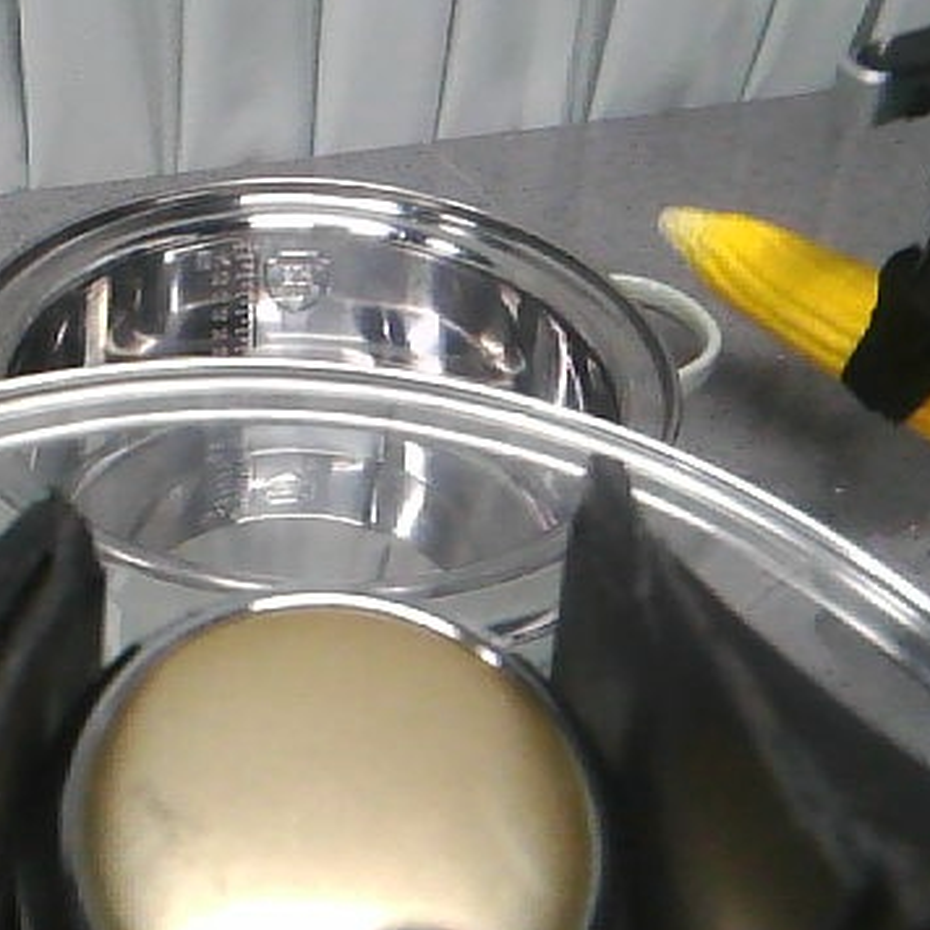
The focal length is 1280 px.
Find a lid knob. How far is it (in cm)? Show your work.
Location: (343, 818)
Endpoints: (61, 798), (602, 798)
Size in pixels = 602 - 61 = 541 px
Real size ≈ 3.9 cm
Depth = focal length * real size / size in pixels = 1280 * 3.9 / 541 = 9.2 cm
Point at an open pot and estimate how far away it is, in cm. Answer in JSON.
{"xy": [304, 283], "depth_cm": 52.5}
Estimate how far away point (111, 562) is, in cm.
27.6
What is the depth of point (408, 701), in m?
0.099
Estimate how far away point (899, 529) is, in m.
0.568
